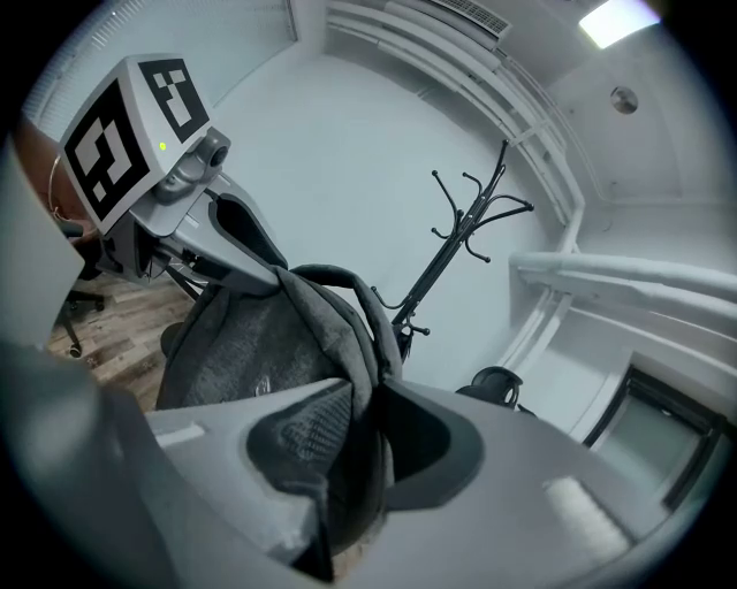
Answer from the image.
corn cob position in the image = Corn cob not found
estimated 3D distance, the fabric seen at column 365, row 380 to the spot at column 443, row 297 = 1.42m
measured distance the spot at column 271, row 244 to the spot at column 484, row 232 = 1.67m
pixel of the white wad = Not in the image
